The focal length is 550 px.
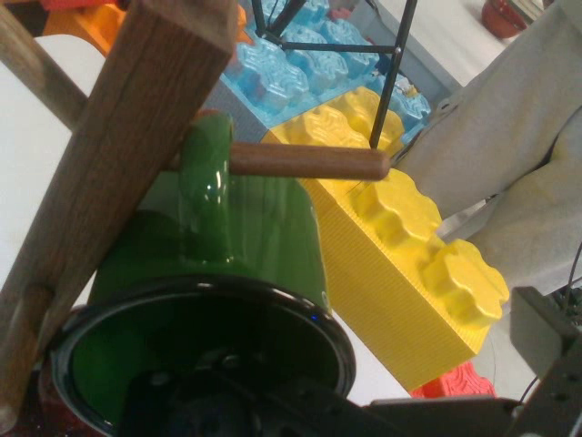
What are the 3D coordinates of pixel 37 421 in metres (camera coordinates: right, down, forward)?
(-0.106, 0.085, 0.232)

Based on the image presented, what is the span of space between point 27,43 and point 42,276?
77mm

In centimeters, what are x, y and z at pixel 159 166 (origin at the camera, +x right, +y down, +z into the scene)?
(-3.4, -1.4, 14.4)

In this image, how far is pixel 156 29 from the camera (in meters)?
0.116

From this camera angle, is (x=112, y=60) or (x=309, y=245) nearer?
(x=112, y=60)

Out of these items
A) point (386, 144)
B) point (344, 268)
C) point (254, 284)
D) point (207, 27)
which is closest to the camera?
point (207, 27)

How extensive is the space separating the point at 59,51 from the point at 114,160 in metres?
0.462

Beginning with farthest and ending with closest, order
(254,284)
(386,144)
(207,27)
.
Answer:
(386,144) → (254,284) → (207,27)

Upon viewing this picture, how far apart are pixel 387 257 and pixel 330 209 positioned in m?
0.109

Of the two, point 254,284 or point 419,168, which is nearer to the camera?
point 254,284

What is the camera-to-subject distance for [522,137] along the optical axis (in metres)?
0.852

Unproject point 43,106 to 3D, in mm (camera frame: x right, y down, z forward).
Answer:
(-219, -98, 490)

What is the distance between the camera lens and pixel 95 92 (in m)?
0.131

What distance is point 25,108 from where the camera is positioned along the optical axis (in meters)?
0.479

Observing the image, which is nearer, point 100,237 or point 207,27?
point 207,27

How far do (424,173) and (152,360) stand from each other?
0.826 m

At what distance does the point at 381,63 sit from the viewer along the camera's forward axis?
44.45 inches

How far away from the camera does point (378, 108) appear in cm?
88.9

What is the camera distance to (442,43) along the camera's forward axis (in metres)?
1.256

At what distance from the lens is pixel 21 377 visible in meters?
0.141

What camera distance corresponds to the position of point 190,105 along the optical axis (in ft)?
0.424

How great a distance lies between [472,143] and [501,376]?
98.9 cm

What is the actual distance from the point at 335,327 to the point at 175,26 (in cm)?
8.9
